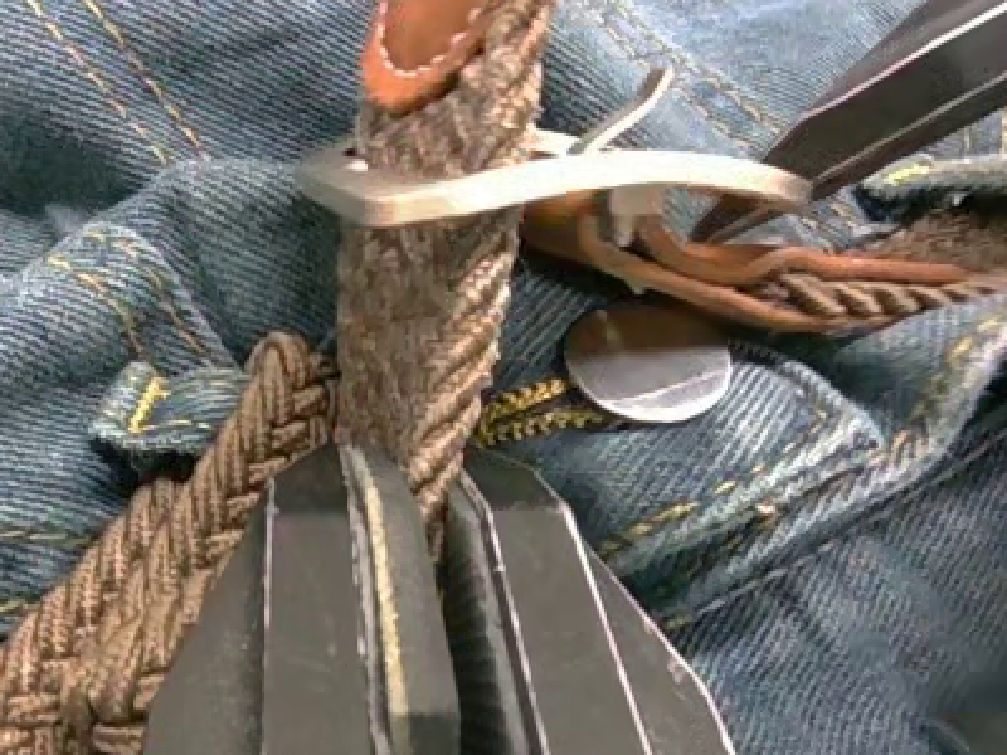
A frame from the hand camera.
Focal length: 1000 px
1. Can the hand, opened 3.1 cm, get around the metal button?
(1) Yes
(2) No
(1) Yes
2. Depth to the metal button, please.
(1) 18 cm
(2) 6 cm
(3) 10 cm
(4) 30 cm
(3) 10 cm
